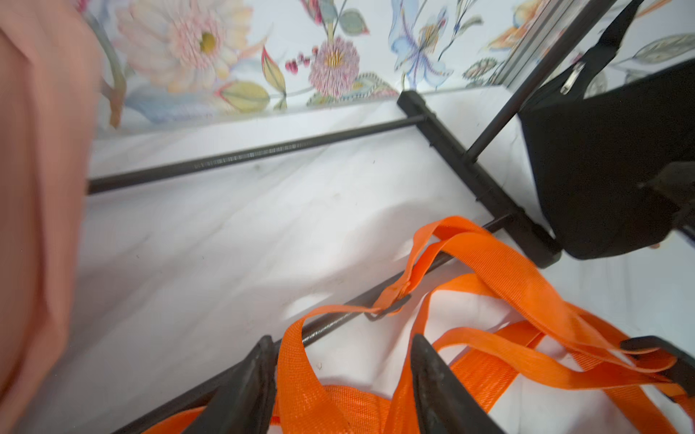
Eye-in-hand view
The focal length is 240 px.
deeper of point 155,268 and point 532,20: point 532,20
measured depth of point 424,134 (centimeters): 38.5
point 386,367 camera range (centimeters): 20.0
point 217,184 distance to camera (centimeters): 25.0
